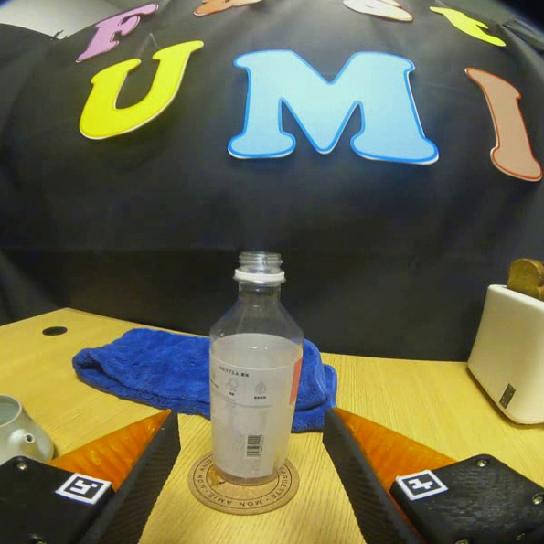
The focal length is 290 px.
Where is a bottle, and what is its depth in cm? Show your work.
Pixel: (257, 336)
Edges: (210, 366), (300, 369)
Size in the image = sqrt((300 - 210)^2 + (369 - 366)^2) = 90 px
Actual size ≈ 5.6 cm
Depth = focal length * actual size / size in the image = 290 * 5.6 / 90 = 18.0 cm
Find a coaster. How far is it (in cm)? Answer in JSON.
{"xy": [240, 500], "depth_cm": 17.7}
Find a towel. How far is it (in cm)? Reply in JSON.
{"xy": [151, 368], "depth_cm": 35.8}
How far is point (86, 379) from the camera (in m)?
0.350
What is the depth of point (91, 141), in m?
0.554
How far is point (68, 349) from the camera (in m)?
0.470
